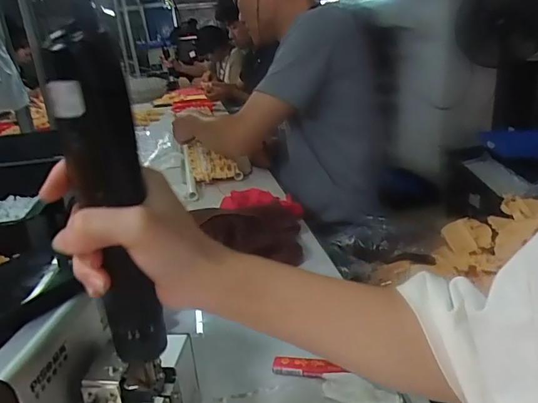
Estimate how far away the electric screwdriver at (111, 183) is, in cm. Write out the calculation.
Opposite edges: (70, 23), (160, 380)
Physical size across the view ≈ 22.2 cm
Size in pixels = √((160 - 70)² + (380 - 23)²) = 368 px
Focal length ≈ 430 px
Depth = focal length · physical size / size in pixels = 430 · 22.2 / 368 = 25.9 cm
